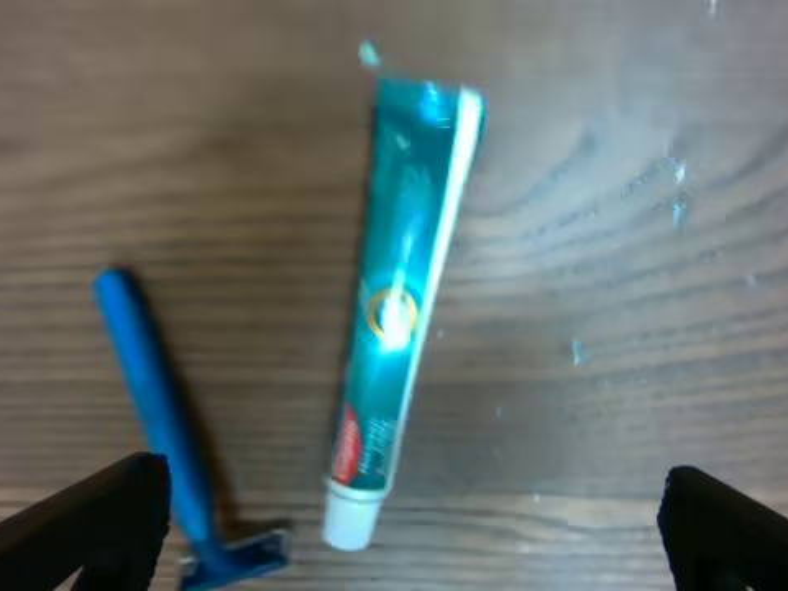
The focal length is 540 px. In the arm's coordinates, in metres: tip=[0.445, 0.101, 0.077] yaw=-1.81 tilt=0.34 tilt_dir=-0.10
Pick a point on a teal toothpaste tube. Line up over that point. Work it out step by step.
Teal toothpaste tube: at (403, 304)
Going straight down, the gripper lands at: (421, 378)
Offset right in the picture ≈ -0.006 m
Offset up in the picture ≈ 0.024 m
Picture right, in the arm's axes = (cos(yaw), sin(yaw)) = (cos(-1.81), sin(-1.81)) = (-0.237, -0.972)
Picture up, in the arm's axes = (-sin(yaw), cos(yaw)) = (0.972, -0.237)
Move = offset right * picture right + offset up * picture up = -0.006 * (-0.237, -0.972) + 0.024 * (0.972, -0.237) = (0.025, 0.000) m
Target = tip + move = (0.445, 0.101) + (0.025, 0.000) = (0.470, 0.101) m
Distance to move = sqrt(0.025^2 + 0.000^2) = 0.025 m
Lined up already (within 0.02 m)? 0.025 >= 0.02, so no
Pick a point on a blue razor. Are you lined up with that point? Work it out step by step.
Blue razor: at (166, 417)
Going straight down, the gripper lands at: (421, 378)
Offset right in the picture ≈ -0.083 m
Offset up in the picture ≈ -0.015 m
Picture right, in the arm's axes = (cos(yaw), sin(yaw)) = (cos(-1.81), sin(-1.81)) = (-0.237, -0.972)
Picture up, in the arm's axes = (-sin(yaw), cos(yaw)) = (0.972, -0.237)
Move = offset right * picture right + offset up * picture up = -0.083 * (-0.237, -0.972) + (-0.015) * (0.972, -0.237) = (0.005, 0.084) m
Target = tip + move = (0.445, 0.101) + (0.005, 0.084) = (0.450, 0.185) m
Distance to move = sqrt(0.005^2 + 0.084^2) = 0.084 m
Lined up (within 0.02 m)? 0.084 >= 0.02, so no
